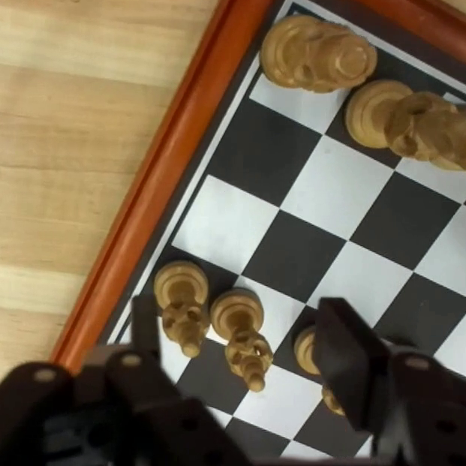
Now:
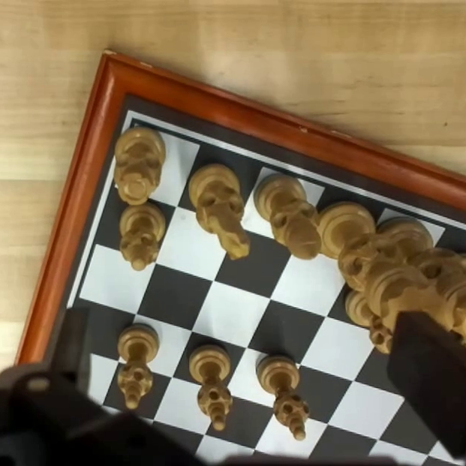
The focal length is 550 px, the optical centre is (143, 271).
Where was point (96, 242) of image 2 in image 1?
[208, 173]
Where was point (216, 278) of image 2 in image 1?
[352, 237]
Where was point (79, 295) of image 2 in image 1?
[172, 242]
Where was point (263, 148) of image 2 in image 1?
[451, 67]
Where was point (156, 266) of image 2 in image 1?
[279, 213]
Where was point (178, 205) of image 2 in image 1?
[326, 132]
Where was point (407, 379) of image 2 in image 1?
on the gripper
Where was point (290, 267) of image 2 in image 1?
[448, 232]
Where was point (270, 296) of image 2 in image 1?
[414, 268]
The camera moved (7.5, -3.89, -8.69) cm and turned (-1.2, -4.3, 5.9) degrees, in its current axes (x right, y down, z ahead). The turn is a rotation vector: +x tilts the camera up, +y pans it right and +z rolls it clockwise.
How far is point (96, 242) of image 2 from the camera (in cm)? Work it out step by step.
Same point in image 1: (208, 173)
Lens distortion: small
Corrected for the turn = (208, 173) rotated by (1.2, 4.3, -5.9) degrees = (239, 152)
Disparity in x = 239 - 96 = 143 px
Pixels from centre = 239 - 143 = 96 px
Depth = (focal length * move right - pixels from centre * move ahead) / disparity = (550 * 7.5 - 96 * (-8.69)) / 143 = (4125 - (-834.24)) / 143 = 4959.24 / 143 = 34.7 cm
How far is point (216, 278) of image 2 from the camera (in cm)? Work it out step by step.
Same point in image 1: (352, 237)
Lens distortion: small
Corrected for the turn = (352, 237) rotated by (1.2, 4.3, -5.9) degrees = (396, 200)
Disparity in x = 396 - 216 = 180 px
Pixels from centre = 396 - 143 = 253 px
Depth = (focal length * move right - pixels from centre * move ahead) / disparity = (550 * 7.5 - 253 * (-8.69)) / 180 = (4125 - (-2198.57)) / 180 = 6323.57 / 180 = 35.1 cm
